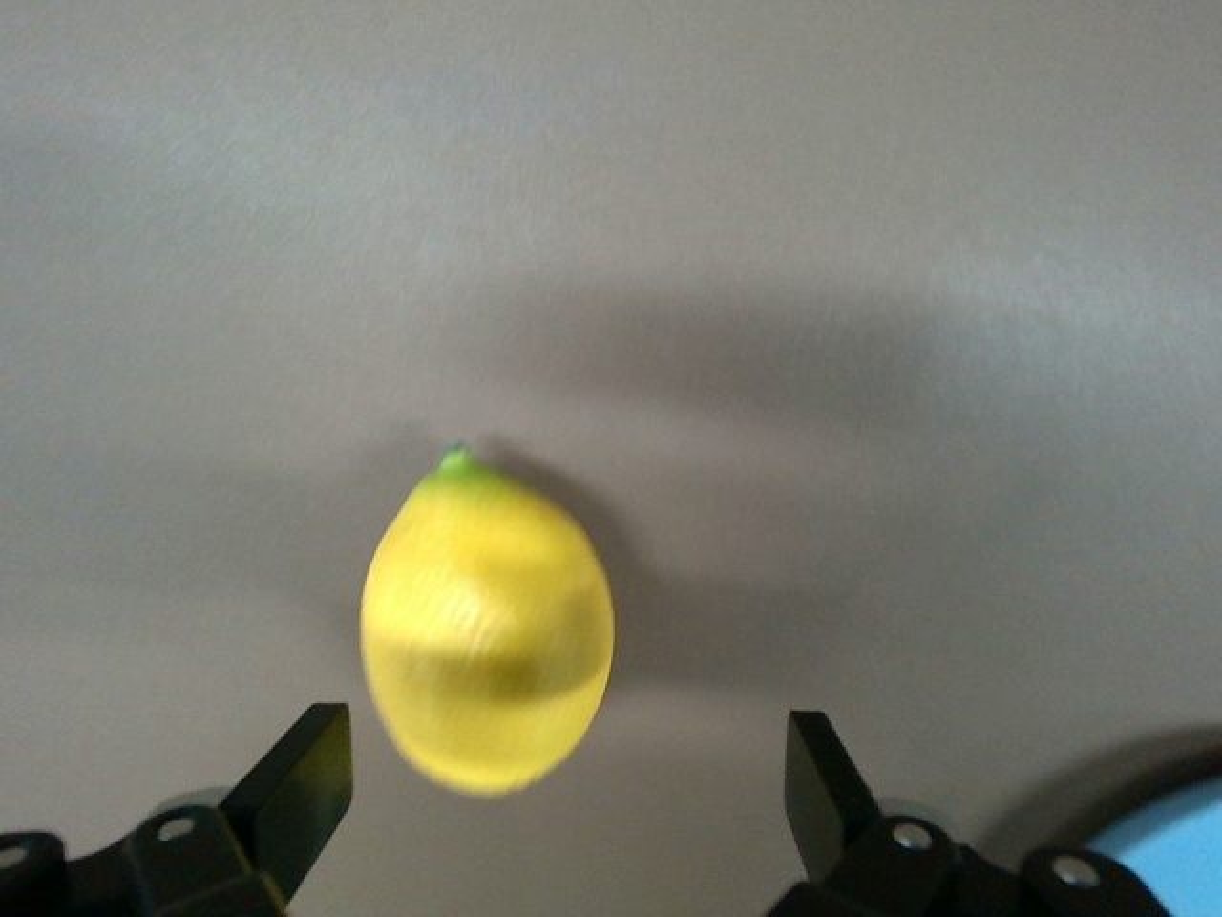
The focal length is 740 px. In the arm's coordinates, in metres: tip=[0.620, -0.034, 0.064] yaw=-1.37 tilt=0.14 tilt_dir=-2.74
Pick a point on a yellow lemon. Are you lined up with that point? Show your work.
Yellow lemon: at (487, 631)
Where the gripper would land: (573, 697)
Error right in the image ≈ -0.019 m
Error up in the image ≈ 0.022 m
Image right, in the arm's axes = (cos(yaw), sin(yaw)) = (cos(-1.37), sin(-1.37)) = (0.199, -0.980)
Image up, in the arm's axes = (-sin(yaw), cos(yaw)) = (0.980, 0.199)
Move = error right × image right + error up × image up = -0.019 × (0.199, -0.980) + 0.022 × (0.980, 0.199) = (0.018, 0.023) m
Target = tip + move = (0.620, -0.034) + (0.018, 0.023) = (0.638, -0.011) m
Distance to move = √(0.018² + 0.023²) = 0.029 m
Lined up (within 0.02 m)? 0.029 ≥ 0.02, so no
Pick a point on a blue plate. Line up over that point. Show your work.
Blue plate: at (1175, 858)
Where the gripper would land: (573, 697)
Error right in the image ≈ 0.202 m
Error up in the image ≈ -0.093 m
Image right, in the arm's axes = (cos(yaw), sin(yaw)) = (cos(-1.37), sin(-1.37)) = (0.199, -0.980)
Image up, in the arm's axes = (-sin(yaw), cos(yaw)) = (0.980, 0.199)
Move = error right × image right + error up × image up = 0.202 × (0.199, -0.980) + (-0.093) × (0.980, 0.199) = (-0.051, -0.216) m
Target = tip + move = (0.620, -0.034) + (-0.051, -0.216) = (0.569, -0.250) m
Distance to move = √((-0.051)² + (-0.216)²) = 0.222 m
Already lined up (within 0.02 m)? 0.222 ≥ 0.02, so no
